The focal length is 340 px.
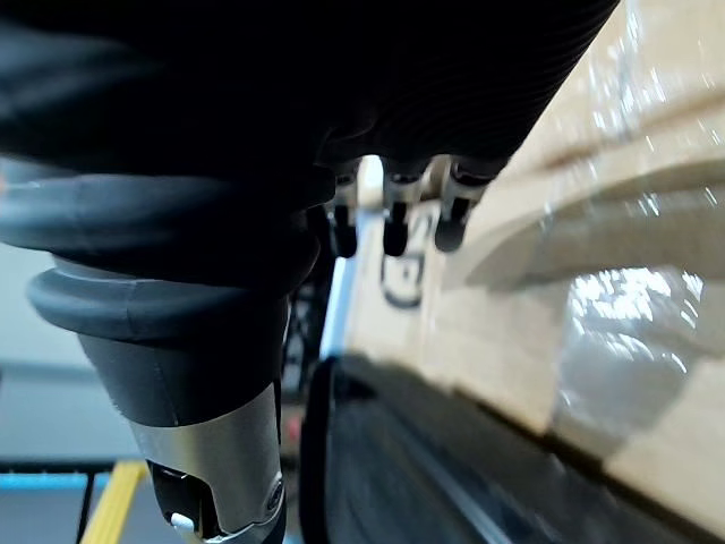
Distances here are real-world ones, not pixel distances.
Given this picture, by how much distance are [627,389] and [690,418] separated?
1.4 centimetres

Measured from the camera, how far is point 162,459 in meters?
0.072

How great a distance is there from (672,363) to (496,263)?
2.50 inches

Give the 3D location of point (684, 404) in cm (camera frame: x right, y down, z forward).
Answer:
(7.5, 2.7, 7.6)

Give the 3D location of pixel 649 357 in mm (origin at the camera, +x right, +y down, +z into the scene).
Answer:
(73, 18, 84)

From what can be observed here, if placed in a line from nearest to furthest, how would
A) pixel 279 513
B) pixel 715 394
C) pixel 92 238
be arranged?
1. pixel 92 238
2. pixel 715 394
3. pixel 279 513

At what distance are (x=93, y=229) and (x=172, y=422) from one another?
0.040m

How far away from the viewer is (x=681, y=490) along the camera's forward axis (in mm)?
74

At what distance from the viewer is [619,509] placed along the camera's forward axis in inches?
3.31

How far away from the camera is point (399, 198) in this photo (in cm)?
12.5

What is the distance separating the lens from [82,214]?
0.158 feet

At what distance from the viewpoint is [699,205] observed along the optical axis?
0.259 feet

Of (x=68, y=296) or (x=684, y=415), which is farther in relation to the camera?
(x=684, y=415)

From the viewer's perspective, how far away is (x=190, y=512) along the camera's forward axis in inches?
3.05

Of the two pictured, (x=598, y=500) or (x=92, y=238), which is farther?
(x=598, y=500)

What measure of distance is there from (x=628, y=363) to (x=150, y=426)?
0.371 ft

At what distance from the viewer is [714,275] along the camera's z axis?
0.245 ft

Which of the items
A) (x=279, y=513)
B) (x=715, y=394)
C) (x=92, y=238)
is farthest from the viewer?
(x=279, y=513)

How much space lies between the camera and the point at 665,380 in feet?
0.263

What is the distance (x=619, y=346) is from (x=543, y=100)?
0.216ft

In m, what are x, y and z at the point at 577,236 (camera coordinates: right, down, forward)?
(0.069, -0.015, 0.106)

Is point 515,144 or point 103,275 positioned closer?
point 103,275
